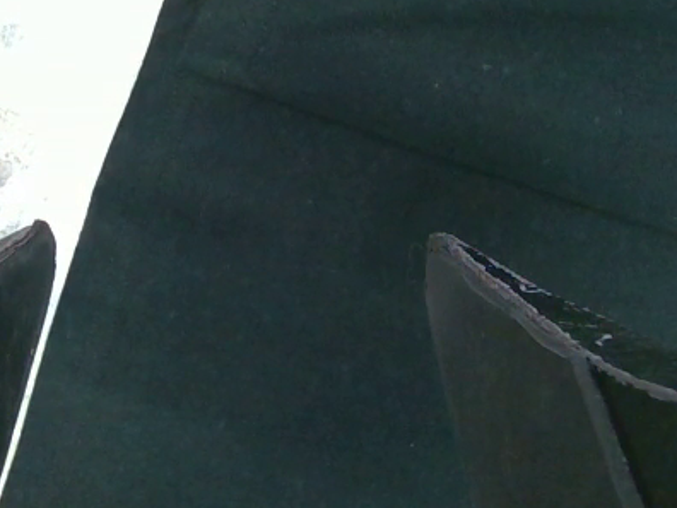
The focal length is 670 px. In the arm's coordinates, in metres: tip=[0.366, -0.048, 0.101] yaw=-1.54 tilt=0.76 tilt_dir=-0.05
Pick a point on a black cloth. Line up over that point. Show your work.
Black cloth: at (489, 0)
Going straight down, the gripper lands at: (229, 185)
Gap right in the picture: about 0.088 m
Gap up in the picture: about 0.064 m
Picture right, in the arm's axes = (cos(yaw), sin(yaw)) = (cos(-1.54), sin(-1.54)) = (0.031, -1.000)
Picture up, in the arm's axes = (-sin(yaw), cos(yaw)) = (1.000, 0.031)
Move = gap right * picture right + gap up * picture up = 0.088 * (0.031, -1.000) + 0.064 * (1.000, 0.031) = (0.067, -0.086) m
Goal = tip + move = (0.366, -0.048) + (0.067, -0.086) = (0.433, -0.134) m
Length of the move = sqrt(0.067^2 + (-0.086)^2) = 0.109 m
Lined up before moving (within 0.02 m)? 0.109 >= 0.02, so no
